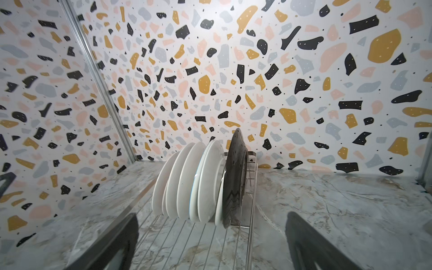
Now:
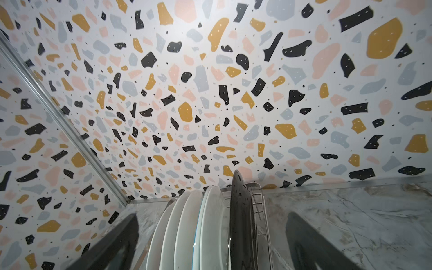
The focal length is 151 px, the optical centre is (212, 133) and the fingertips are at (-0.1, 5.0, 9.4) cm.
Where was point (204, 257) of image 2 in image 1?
[202, 184]
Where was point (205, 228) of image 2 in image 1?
[206, 166]
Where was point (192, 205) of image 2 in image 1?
[196, 152]
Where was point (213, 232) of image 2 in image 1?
[212, 170]
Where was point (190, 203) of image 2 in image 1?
[195, 149]
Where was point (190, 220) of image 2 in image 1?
[194, 159]
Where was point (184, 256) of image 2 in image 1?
[187, 180]
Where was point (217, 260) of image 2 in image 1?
[212, 188]
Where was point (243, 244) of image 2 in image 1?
[234, 180]
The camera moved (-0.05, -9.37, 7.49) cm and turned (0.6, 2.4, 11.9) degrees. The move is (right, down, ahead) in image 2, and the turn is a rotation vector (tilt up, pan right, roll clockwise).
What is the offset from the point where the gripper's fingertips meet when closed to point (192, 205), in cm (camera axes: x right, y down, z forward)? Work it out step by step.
In image 1: (196, 152)
Lens distortion: small, but non-square pixels can throw off triangulation
Depth ~ 31.9 cm
Right of the camera ~ -4.4 cm
Down from the camera ~ 14.1 cm
From the fingertips = (right, down, depth) - fingertips = (-4.4, 14.1, 31.9) - (-0.1, 5.0, 9.4) = (-4.3, 9.1, 22.5) cm
Would closing now pinch that exact spot? no
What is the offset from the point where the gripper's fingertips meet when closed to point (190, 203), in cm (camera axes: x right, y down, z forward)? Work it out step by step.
In image 1: (195, 149)
Lens distortion: small
Without the rotation = (195, 149) rotated by (-0.6, -2.4, -11.9) degrees = (192, 155)
Shift in y = 155 - 203 = -48 px
Pixels from centre = 155 - 133 = 22 px
Depth = (focal length * move down - pixels from centre * move ahead) / shift = (151 * (-9.37) - 22 * 7.49) / (-48) = (-1414.87 - 164.78) / (-48) = -1579.65 / (-48) = 32.9 cm
Right of the camera ~ -4.9 cm
Down from the camera ~ 14.1 cm
From the fingertips = (right, down, depth) - fingertips = (-4.9, 14.1, 32.9) - (-0.1, 5.0, 9.4) = (-4.8, 9.1, 23.5) cm
Would closing now pinch that exact spot? no
